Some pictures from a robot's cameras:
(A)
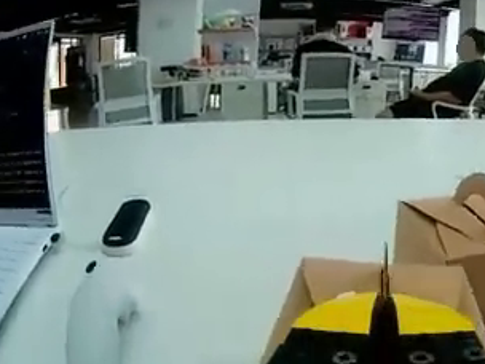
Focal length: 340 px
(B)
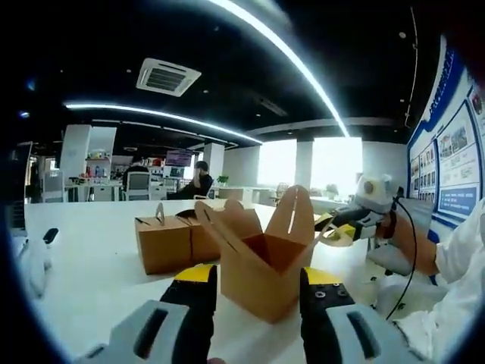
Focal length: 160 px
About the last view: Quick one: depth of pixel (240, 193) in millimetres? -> 4076
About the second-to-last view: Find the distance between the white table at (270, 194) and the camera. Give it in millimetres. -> 506
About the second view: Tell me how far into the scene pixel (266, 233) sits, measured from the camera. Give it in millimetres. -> 271
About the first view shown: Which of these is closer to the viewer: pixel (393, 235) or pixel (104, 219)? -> pixel (393, 235)
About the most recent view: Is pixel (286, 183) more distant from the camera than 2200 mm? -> yes
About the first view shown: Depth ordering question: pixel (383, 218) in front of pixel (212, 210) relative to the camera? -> yes
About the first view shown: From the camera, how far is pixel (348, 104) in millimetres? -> 2626
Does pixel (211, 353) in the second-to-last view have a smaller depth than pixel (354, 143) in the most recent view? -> yes
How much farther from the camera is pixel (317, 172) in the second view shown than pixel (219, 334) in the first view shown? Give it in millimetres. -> 4097
